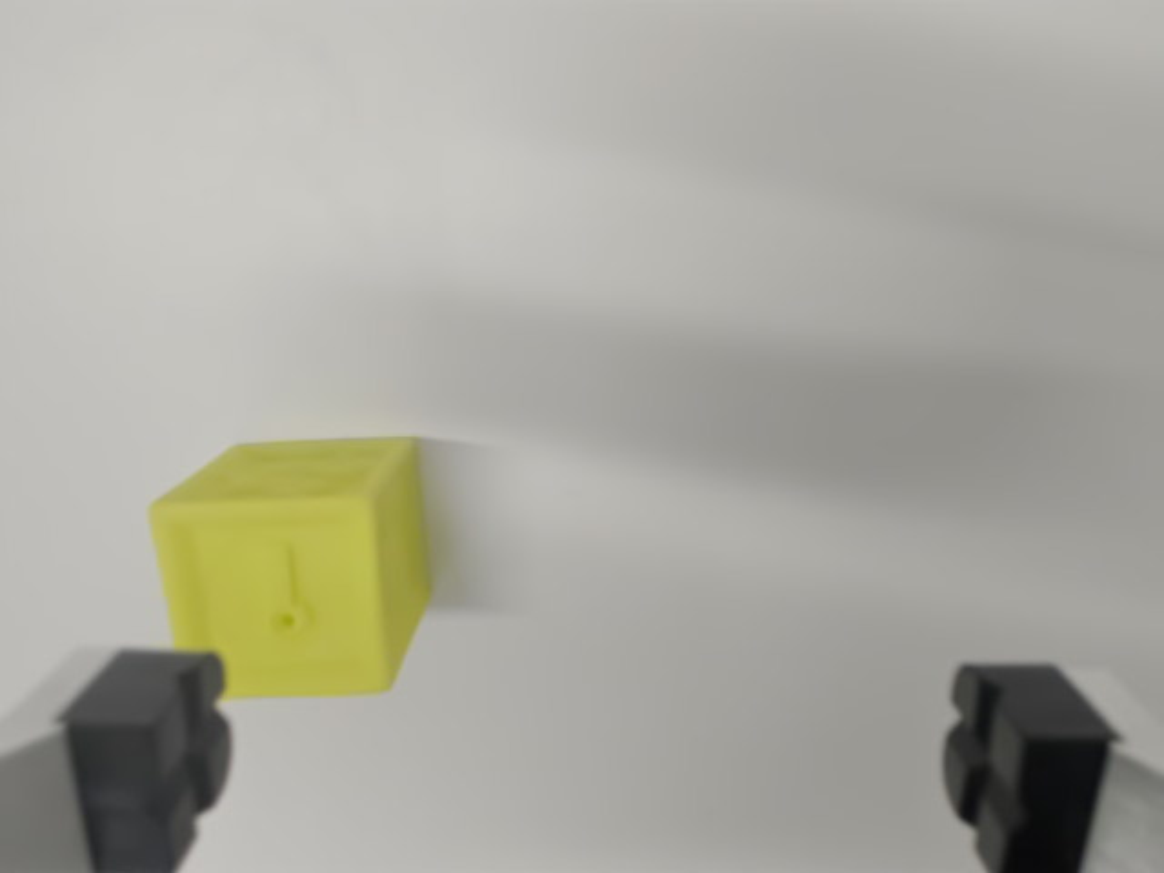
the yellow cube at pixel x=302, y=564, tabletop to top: 6 centimeters.
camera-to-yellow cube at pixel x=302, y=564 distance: 22 centimeters.
